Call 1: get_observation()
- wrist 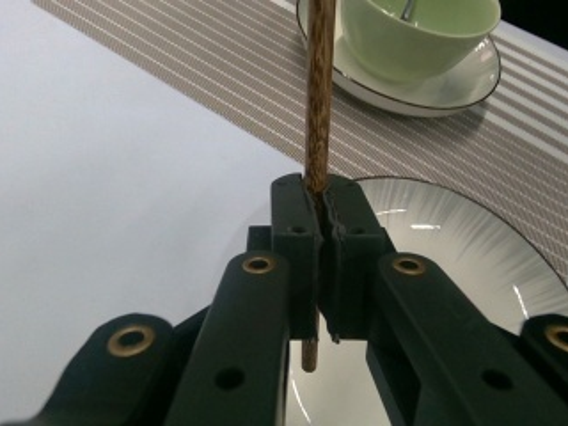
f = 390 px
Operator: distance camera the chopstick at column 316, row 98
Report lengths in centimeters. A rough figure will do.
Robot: About 9 centimeters.
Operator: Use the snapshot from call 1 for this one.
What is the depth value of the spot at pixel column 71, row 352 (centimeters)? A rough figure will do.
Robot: About 19 centimeters.
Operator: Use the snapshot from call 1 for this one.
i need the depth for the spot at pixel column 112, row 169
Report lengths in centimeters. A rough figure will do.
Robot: About 24 centimeters.
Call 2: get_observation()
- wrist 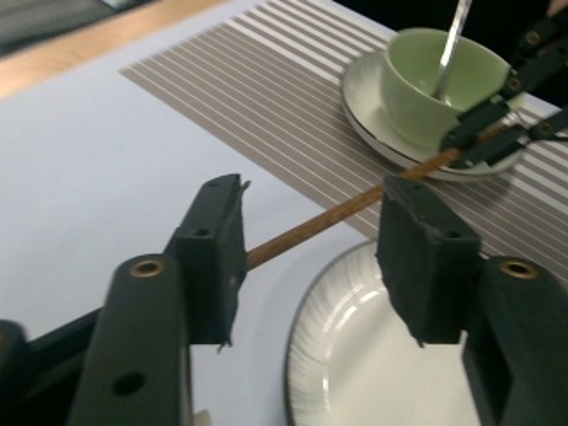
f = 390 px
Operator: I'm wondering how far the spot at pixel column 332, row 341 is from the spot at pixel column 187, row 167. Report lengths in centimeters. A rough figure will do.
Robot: About 17 centimeters.
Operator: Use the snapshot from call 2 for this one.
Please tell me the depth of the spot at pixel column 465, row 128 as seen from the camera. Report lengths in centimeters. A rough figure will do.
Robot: About 20 centimeters.
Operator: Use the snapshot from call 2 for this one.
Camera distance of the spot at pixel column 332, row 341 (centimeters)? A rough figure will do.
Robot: About 22 centimeters.
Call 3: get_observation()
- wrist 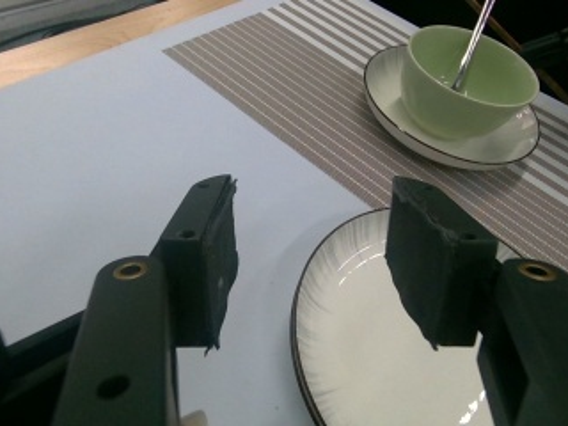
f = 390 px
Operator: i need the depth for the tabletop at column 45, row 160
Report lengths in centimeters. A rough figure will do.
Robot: About 30 centimeters.
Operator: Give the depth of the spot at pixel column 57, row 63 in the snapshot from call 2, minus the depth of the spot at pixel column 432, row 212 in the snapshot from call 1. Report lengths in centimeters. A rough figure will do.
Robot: 16 centimeters.
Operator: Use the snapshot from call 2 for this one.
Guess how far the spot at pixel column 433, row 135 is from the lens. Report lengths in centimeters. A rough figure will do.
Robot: About 32 centimeters.
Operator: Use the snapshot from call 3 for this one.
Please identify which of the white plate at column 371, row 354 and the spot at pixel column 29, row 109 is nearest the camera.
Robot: The white plate at column 371, row 354.
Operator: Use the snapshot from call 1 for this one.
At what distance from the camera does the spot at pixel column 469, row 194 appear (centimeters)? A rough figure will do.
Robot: About 28 centimeters.
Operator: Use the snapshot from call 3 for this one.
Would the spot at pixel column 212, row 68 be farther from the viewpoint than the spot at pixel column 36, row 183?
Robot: Yes.
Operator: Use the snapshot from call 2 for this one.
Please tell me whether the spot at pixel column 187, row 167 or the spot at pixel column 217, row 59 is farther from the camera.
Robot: The spot at pixel column 217, row 59.
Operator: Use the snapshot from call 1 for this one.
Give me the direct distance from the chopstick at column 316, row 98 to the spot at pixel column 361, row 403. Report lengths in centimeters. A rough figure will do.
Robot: About 16 centimeters.
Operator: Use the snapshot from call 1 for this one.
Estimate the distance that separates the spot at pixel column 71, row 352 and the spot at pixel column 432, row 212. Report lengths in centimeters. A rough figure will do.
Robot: About 21 centimeters.
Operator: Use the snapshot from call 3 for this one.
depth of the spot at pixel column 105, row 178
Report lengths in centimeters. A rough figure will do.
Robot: About 30 centimeters.
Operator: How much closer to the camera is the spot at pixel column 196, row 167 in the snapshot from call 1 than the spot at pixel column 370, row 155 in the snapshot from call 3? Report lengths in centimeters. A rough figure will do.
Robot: 10 centimeters.
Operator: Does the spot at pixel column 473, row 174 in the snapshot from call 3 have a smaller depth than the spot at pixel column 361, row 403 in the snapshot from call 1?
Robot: No.
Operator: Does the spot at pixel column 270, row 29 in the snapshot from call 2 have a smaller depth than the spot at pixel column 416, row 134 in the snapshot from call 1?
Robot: No.
